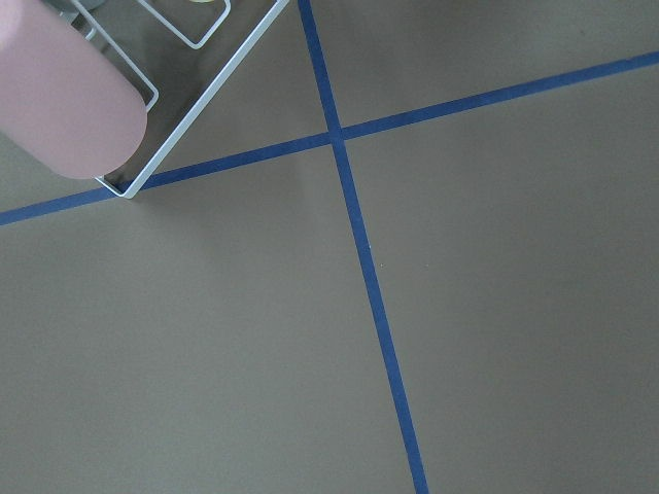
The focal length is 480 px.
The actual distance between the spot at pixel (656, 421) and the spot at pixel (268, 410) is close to 0.30m.
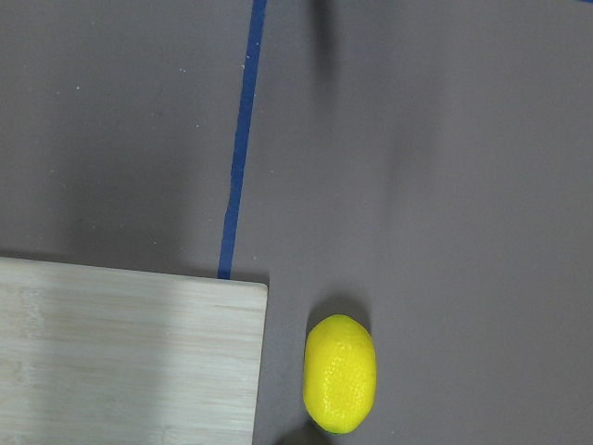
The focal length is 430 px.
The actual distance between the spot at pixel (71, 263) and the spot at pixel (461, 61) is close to 0.34m.
